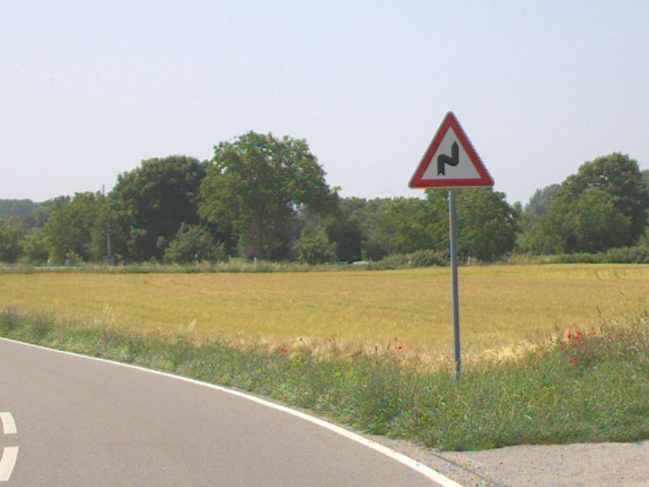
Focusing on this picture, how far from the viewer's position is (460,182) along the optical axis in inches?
1040

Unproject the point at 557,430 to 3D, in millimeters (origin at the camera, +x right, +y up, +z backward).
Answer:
(1791, -1430, -20929)

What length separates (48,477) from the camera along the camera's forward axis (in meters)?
19.6

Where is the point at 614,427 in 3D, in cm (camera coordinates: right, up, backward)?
(222, -141, -2080)

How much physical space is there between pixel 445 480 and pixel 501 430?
2888 millimetres

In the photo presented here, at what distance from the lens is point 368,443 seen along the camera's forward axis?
73.8 ft

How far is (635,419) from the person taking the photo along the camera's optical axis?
2085 cm

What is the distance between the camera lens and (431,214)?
26.4m

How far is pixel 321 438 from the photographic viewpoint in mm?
22991

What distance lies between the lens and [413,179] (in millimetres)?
26487

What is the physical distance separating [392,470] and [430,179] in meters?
7.04

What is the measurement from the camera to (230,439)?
23.3m

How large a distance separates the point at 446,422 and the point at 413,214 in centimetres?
413

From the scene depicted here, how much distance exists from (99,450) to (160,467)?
7.35ft

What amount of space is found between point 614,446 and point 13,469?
4541 millimetres

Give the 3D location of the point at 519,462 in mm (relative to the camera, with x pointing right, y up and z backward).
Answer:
(1428, -1588, -19825)

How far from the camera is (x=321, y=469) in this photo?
19696 mm

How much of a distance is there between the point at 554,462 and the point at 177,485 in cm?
276
